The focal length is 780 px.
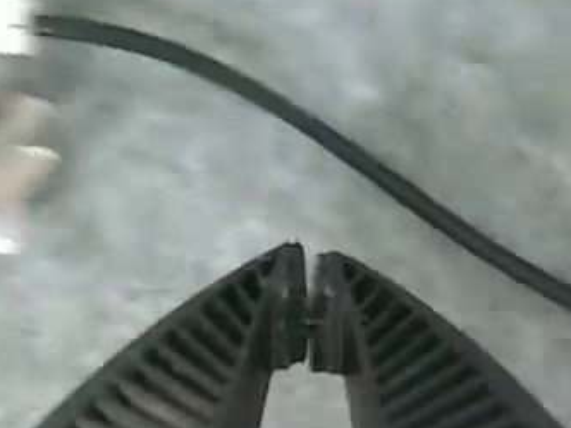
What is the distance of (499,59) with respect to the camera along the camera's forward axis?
0.143 metres

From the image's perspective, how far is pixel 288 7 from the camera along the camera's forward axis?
5.56 inches

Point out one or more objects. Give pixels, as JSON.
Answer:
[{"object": "black cord", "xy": [351, 157]}]

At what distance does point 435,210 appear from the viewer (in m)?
0.149

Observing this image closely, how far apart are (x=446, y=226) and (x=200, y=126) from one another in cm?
5.1

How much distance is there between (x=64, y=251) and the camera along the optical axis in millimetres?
154

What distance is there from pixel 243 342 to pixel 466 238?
59 mm

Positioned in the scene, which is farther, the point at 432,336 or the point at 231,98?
the point at 231,98

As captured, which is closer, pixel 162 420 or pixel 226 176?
pixel 162 420

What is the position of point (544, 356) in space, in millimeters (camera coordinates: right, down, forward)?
(51, 28, 155)

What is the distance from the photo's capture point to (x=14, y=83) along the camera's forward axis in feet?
0.489

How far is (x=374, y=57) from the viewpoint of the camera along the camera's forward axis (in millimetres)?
143

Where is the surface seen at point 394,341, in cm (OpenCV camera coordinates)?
(1.5, 1.7, 10.8)

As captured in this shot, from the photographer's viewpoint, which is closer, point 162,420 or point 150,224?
point 162,420

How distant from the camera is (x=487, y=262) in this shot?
5.94 inches

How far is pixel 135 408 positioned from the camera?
95 mm

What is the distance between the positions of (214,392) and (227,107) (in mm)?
64

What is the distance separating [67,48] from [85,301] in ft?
0.160
